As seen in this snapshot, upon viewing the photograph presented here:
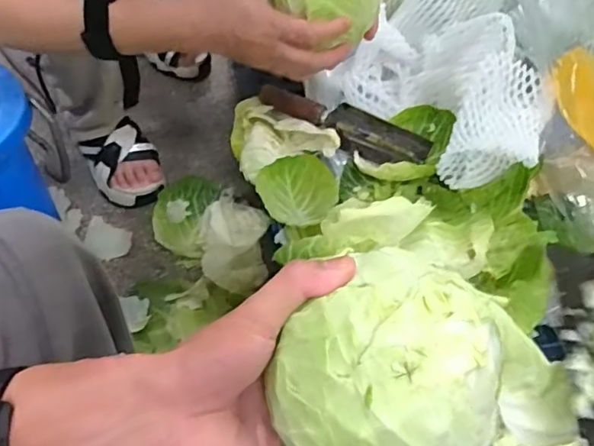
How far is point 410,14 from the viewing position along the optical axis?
2.608 feet

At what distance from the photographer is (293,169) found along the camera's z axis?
28.50 inches

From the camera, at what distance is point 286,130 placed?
75.0cm

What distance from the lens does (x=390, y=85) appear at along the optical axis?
0.793 metres

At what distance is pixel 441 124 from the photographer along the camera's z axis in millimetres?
734

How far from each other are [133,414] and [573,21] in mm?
717

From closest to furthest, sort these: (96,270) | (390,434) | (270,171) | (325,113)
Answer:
(390,434) → (96,270) → (270,171) → (325,113)

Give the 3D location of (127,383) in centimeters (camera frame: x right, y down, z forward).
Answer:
(-8.1, 7.7, 26.6)

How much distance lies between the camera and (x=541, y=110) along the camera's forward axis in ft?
2.132

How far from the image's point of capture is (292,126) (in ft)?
2.473

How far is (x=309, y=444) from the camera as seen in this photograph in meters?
0.269

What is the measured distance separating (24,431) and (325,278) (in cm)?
15.9

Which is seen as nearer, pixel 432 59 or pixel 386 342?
pixel 386 342

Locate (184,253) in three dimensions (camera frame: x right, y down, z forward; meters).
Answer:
(-0.168, 0.045, 0.829)

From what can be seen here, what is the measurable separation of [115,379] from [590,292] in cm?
24.7

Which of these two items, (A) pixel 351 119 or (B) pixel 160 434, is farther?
(A) pixel 351 119

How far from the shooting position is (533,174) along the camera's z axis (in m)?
0.631

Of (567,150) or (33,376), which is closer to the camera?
(33,376)

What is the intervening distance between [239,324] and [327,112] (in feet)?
1.760

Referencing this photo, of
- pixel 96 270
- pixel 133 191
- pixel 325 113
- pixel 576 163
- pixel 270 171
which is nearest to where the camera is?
pixel 96 270

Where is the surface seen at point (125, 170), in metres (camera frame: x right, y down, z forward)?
(-0.264, -0.081, 0.851)

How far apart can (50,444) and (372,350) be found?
0.156m

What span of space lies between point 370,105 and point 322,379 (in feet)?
1.754
